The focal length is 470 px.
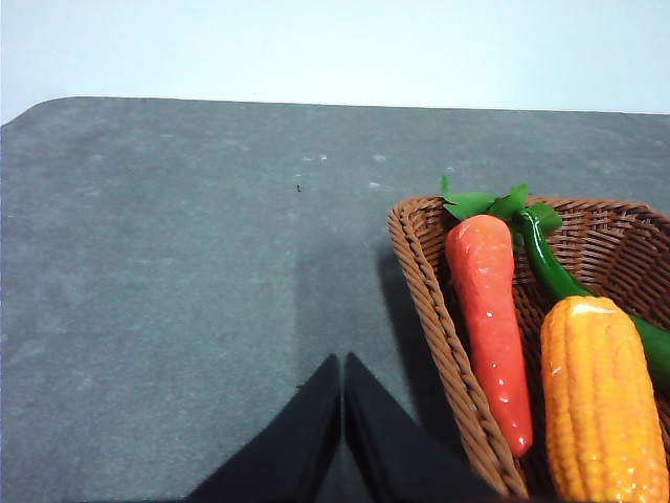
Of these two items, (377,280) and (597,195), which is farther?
(597,195)

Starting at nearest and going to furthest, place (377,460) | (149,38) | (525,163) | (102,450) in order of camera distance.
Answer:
(377,460)
(102,450)
(525,163)
(149,38)

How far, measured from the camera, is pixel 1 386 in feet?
0.839

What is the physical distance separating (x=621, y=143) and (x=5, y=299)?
0.709 metres

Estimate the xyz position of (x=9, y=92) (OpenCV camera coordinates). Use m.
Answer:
(-0.476, -0.223, 0.669)

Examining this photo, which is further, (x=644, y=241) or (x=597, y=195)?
(x=597, y=195)

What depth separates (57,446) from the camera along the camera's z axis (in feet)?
0.751

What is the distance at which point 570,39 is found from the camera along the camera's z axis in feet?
2.292

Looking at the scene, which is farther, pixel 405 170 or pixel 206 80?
pixel 206 80

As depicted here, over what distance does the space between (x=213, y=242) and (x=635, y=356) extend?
11.76 inches

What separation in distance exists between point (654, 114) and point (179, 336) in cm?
82.5

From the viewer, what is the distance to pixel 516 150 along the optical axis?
60.5 cm

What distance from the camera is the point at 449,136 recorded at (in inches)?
24.94

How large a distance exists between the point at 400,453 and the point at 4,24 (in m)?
0.783

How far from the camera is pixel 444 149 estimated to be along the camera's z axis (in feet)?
1.949

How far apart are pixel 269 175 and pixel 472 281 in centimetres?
29.1

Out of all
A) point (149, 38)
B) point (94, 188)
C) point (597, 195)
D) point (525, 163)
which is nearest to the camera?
point (94, 188)

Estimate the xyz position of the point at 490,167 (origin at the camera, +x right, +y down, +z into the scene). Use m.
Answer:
(0.166, -0.098, 0.556)

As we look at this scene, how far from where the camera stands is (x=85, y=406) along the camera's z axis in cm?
24.9

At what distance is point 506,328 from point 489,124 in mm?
504

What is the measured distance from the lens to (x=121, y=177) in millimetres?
472

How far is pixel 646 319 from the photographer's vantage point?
12.22 inches

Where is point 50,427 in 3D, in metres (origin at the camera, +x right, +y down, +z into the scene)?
(-0.148, 0.088, 0.238)
